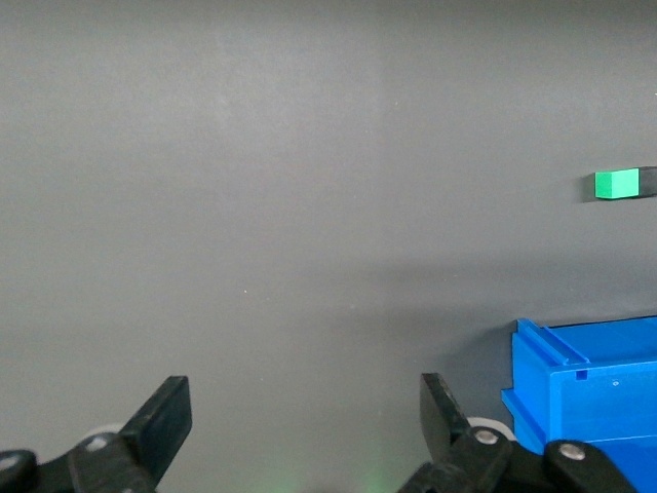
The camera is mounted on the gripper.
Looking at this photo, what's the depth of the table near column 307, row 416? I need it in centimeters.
63.2 centimeters
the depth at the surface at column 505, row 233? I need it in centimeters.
56.5 centimeters
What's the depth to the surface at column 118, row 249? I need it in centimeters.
57.7 centimeters
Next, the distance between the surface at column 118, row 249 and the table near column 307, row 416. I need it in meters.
0.385 meters
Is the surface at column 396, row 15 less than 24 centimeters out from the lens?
no
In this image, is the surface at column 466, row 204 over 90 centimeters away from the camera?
no
